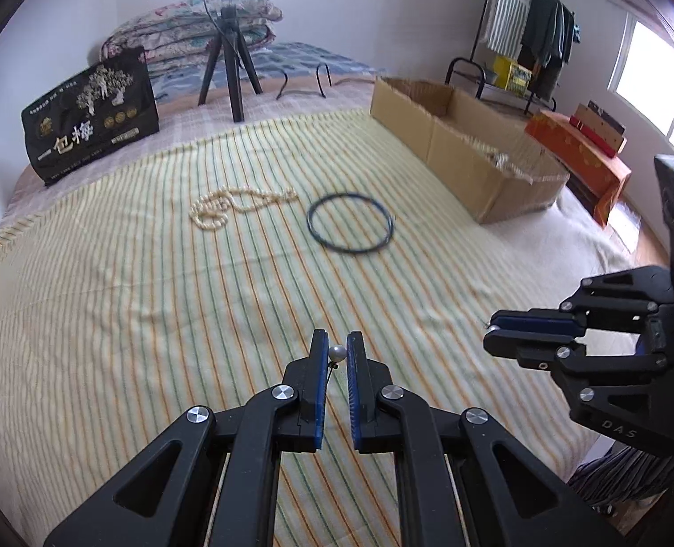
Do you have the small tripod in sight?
Yes

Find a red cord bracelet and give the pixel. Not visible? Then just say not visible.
not visible

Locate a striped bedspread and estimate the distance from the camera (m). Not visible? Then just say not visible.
(156, 300), 0.159 meters

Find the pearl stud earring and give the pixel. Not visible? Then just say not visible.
(336, 353)

